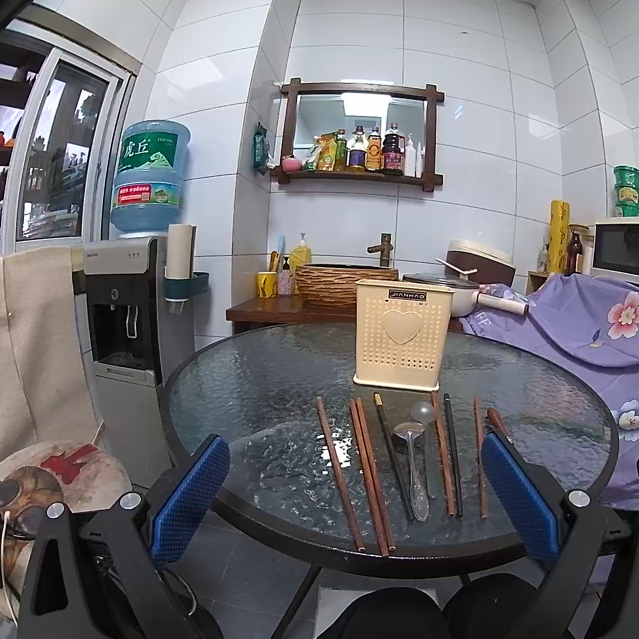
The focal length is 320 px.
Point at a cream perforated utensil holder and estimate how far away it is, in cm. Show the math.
Position in the image: (403, 320)
Edges: (394, 388), (405, 282)
Size in the image = √((405 - 394)² + (388 - 282)²) = 107 px
Real size ≈ 16.1 cm
Depth = focal length × real size / size in the image = 320 × 16.1 / 107 = 48.1 cm
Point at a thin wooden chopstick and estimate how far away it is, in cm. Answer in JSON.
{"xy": [477, 402], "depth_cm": 43.1}
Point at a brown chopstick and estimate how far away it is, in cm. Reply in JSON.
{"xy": [321, 407], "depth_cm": 39.9}
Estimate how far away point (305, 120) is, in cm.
122.0
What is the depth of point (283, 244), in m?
1.349
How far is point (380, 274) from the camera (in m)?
1.035
